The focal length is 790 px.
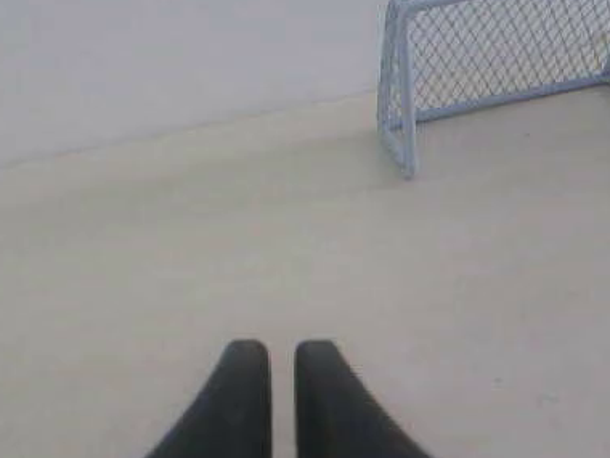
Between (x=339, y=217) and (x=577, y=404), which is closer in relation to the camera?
(x=577, y=404)

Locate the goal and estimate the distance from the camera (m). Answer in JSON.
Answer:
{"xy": [540, 44], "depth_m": 0.640}

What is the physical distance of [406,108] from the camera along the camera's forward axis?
536 millimetres

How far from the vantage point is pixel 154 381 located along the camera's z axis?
41.6 centimetres

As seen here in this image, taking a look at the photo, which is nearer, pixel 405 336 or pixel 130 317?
pixel 405 336

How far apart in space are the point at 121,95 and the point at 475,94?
0.294m

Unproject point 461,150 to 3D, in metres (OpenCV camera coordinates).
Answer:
(0.114, -0.058, 0.580)

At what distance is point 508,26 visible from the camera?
63.6cm

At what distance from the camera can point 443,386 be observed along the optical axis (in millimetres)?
383

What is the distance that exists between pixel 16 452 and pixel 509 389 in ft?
0.784

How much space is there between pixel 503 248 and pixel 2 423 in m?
0.294

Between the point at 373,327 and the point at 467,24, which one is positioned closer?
the point at 373,327

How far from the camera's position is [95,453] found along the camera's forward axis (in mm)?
378

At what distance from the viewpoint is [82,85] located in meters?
0.652

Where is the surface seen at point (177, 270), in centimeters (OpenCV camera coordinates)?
(-8.1, 2.6, 49.8)

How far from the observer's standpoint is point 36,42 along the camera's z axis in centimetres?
62.8

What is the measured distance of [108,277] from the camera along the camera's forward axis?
0.505m

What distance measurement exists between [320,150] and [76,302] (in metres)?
0.227
